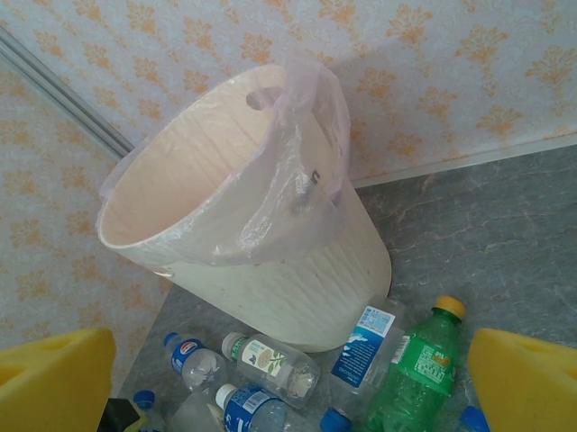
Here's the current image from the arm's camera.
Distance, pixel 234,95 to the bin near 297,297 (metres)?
My estimate is 0.274 metres.
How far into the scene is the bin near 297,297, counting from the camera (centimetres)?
Approximately 37.5 centimetres.
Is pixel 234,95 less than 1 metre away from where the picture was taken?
Yep
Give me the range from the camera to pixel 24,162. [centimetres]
Around 65.4 centimetres.
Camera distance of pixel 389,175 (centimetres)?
That's 63.3 centimetres.
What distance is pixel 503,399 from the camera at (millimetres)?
Depth: 81 millimetres.
